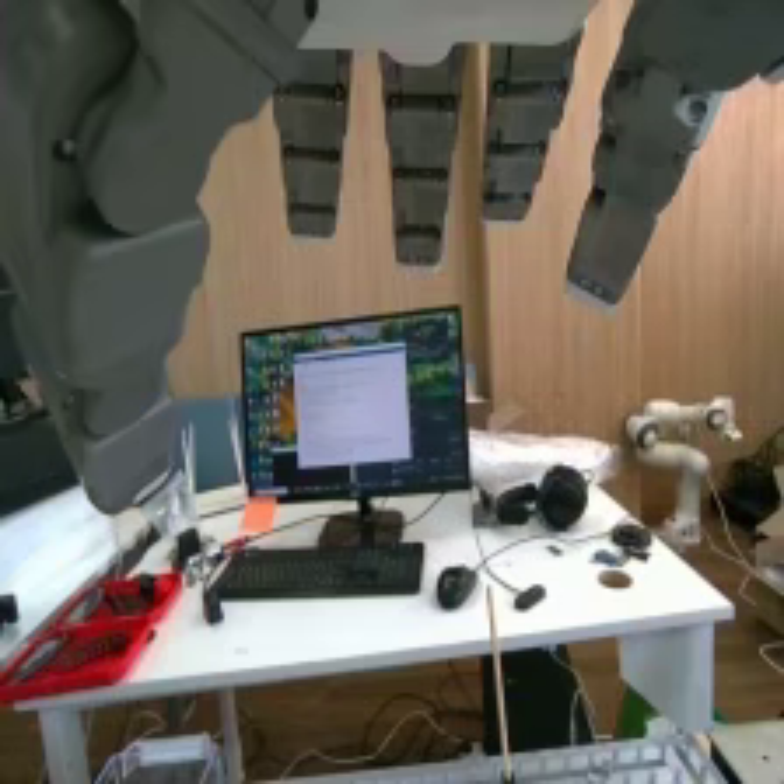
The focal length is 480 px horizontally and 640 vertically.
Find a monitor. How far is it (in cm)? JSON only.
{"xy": [372, 407], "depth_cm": 113.4}
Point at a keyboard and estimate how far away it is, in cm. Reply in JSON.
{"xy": [337, 572], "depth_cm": 99.3}
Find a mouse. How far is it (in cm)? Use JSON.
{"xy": [456, 582], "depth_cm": 88.2}
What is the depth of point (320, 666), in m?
0.780
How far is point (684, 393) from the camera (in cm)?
280.1
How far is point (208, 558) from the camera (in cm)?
112.0
